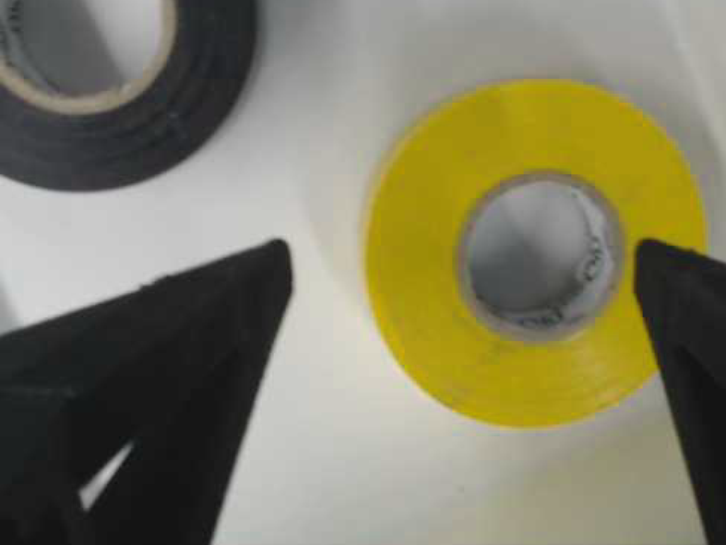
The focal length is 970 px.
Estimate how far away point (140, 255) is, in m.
0.21
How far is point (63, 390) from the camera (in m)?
0.09
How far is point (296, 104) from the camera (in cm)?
21.0
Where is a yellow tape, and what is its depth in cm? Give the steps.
Location: (537, 252)
Edges: (463, 413), (593, 87)
Span in the image = sqrt((593 - 463)**2 + (413 - 87)**2) = 351 px
Actual span ~ 7.4 cm
Depth = focal length * actual span / span in the image = 970 * 7.4 / 351 = 20.5 cm
